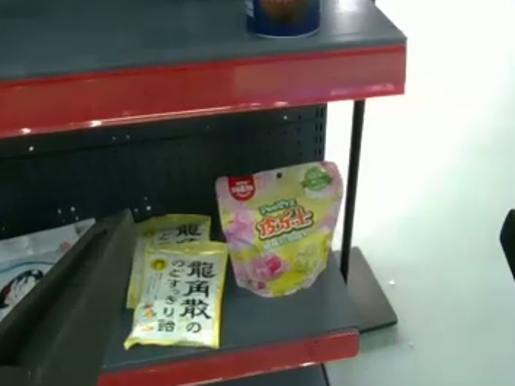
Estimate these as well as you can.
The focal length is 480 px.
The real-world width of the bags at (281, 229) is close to 163 mm.
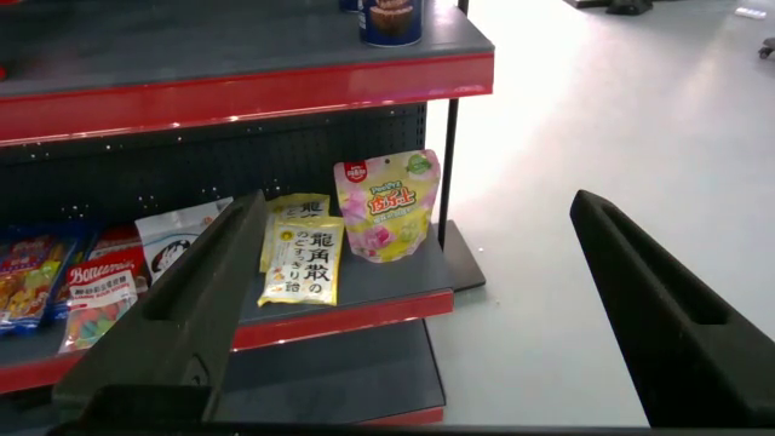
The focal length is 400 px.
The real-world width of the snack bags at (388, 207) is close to 162 mm.
